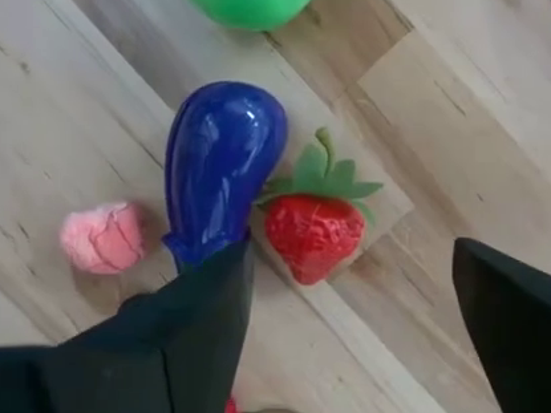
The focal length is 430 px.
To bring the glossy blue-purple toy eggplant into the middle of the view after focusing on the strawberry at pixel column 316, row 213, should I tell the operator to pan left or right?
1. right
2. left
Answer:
2
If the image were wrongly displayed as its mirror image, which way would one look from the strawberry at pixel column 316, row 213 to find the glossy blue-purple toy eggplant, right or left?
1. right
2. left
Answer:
1
